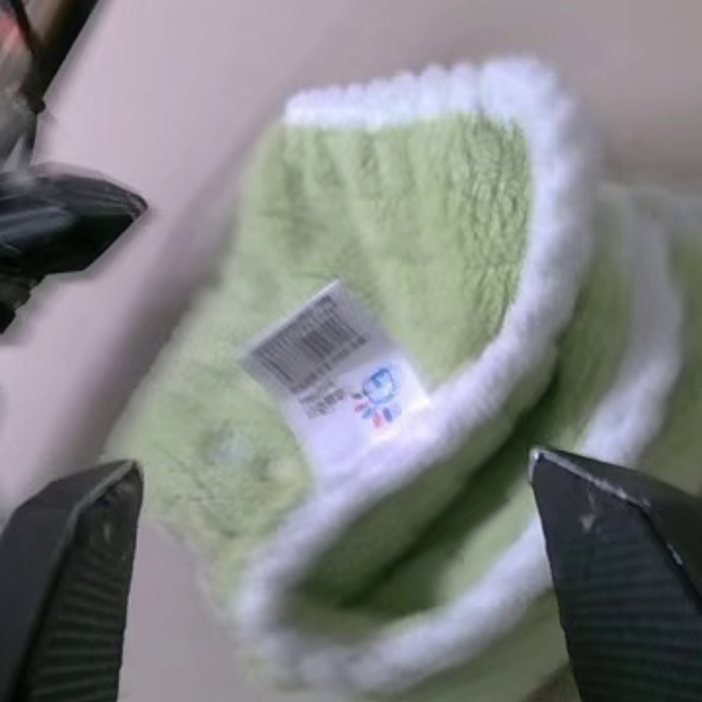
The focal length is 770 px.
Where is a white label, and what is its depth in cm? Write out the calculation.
Pixel: (334, 369)
Endpoints: (287, 416), (389, 338)
Size in the image = √((389 − 287)² + (416 − 338)²) = 128 px
Real size ≈ 3.1 cm
Distance from the camera = focal length × real size ÷ size in the image = 770 × 3.1 ÷ 128 = 18.6 cm
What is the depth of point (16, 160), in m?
0.253
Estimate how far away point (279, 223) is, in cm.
20.4
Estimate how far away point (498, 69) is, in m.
0.147
